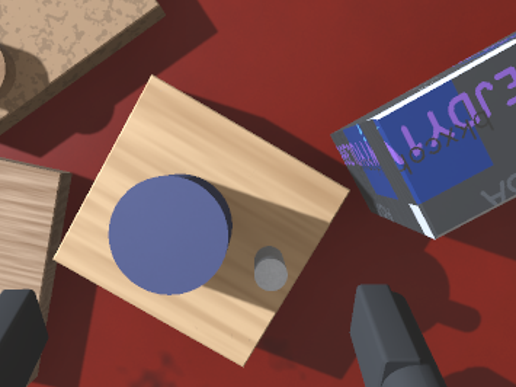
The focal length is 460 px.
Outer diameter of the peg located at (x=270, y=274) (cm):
1.0
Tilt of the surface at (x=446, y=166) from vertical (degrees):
90
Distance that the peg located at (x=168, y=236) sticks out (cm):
2.4
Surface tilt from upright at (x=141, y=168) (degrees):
90
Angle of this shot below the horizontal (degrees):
86
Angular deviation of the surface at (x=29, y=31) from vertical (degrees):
90
